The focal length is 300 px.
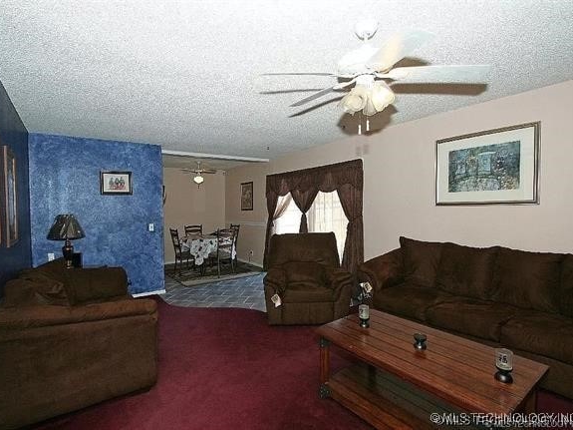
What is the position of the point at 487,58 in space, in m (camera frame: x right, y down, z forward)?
(1.57, -1.22, 2.29)

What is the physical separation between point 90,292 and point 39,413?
1624 mm

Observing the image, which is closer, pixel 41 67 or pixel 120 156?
pixel 41 67

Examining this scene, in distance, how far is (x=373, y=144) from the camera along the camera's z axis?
181 inches

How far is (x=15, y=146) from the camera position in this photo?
338 cm

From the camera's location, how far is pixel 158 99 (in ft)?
10.2

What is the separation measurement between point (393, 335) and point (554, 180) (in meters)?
2.31

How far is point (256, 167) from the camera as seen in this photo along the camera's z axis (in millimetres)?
7542

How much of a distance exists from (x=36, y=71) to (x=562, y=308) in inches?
192

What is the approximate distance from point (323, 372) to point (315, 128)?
10.5 ft

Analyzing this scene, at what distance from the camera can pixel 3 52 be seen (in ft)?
7.08

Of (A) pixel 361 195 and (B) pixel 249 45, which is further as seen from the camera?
(A) pixel 361 195

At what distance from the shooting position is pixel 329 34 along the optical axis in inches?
76.5

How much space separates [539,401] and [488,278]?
3.71 ft

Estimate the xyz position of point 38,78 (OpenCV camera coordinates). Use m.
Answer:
(-2.12, -1.17, 2.60)

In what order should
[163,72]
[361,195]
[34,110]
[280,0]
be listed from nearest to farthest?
[280,0], [163,72], [34,110], [361,195]

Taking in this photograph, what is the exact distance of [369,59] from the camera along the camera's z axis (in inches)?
61.6

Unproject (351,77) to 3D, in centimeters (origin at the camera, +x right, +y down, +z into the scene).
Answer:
(40, -84, 181)

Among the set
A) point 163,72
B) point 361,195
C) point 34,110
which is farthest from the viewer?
point 361,195

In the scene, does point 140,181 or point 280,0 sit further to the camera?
point 140,181

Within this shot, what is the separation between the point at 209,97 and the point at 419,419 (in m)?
3.20

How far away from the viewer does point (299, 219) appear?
653cm

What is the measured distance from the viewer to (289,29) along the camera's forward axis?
1890mm
